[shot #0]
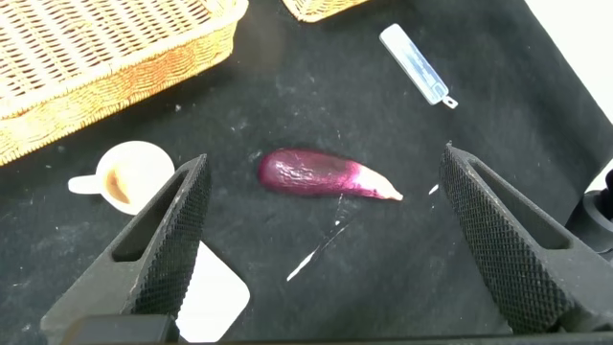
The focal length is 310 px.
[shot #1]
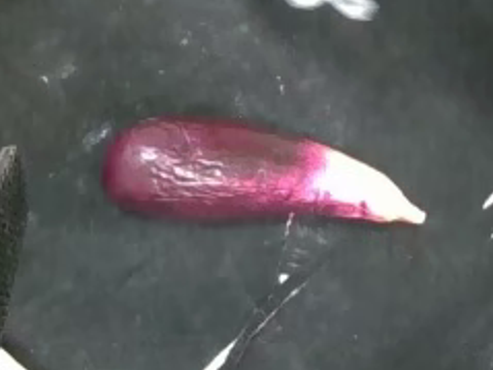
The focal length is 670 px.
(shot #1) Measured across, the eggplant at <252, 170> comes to 1.6 inches.
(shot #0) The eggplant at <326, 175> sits 12.1 inches from the camera.
